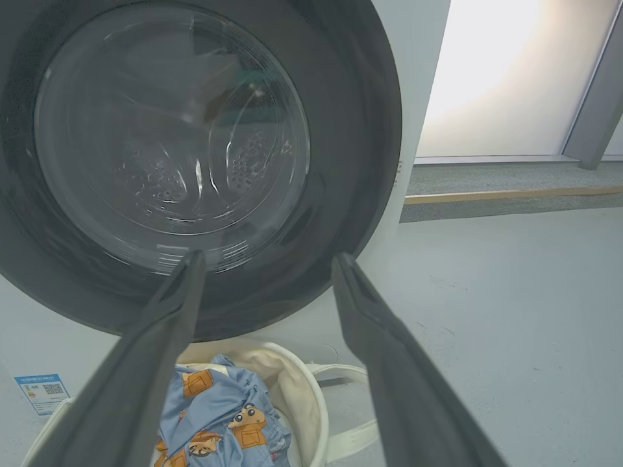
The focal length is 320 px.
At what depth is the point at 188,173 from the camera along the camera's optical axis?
0.385 m

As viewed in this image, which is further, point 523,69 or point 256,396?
point 523,69

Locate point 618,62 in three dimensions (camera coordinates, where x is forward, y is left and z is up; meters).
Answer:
(1.402, -1.307, 0.730)

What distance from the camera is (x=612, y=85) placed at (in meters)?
1.442

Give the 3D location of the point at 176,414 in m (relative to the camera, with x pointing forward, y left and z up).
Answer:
(0.394, 0.172, -0.234)

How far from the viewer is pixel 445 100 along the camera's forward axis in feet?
4.751

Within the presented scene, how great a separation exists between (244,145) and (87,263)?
24.3cm

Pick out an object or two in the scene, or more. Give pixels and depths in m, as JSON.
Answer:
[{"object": "door", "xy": [168, 143], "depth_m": 0.359}]

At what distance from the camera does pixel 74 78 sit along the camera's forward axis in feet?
0.955

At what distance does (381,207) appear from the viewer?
39.0cm

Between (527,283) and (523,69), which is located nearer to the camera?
(527,283)

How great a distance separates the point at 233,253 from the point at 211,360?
0.515 feet

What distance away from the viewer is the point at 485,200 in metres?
1.360

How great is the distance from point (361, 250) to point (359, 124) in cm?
15.5

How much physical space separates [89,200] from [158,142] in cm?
11.6

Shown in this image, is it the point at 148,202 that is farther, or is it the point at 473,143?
the point at 473,143

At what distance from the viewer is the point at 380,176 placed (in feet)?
1.216

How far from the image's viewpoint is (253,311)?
0.428 m
